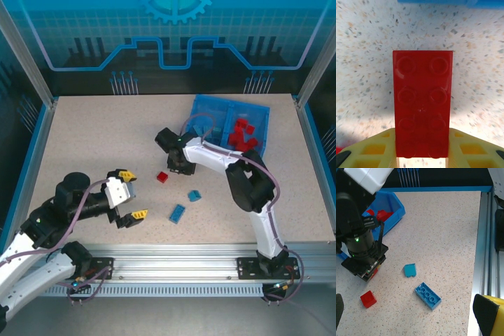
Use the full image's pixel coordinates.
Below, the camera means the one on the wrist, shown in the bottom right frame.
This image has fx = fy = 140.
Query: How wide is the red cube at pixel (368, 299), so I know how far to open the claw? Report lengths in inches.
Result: 1.3 in.
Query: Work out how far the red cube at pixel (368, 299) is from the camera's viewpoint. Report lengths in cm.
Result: 35.7 cm.
